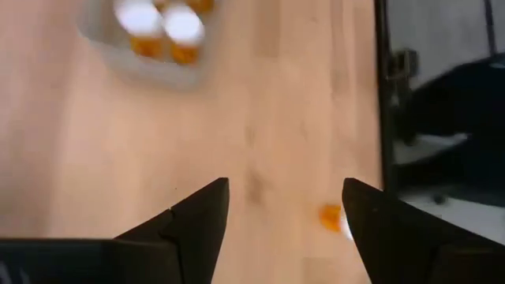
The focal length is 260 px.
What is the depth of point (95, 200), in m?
0.31
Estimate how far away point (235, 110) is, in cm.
38.7
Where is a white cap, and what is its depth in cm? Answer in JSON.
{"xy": [185, 28], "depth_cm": 31.3}
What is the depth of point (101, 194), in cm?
31.4
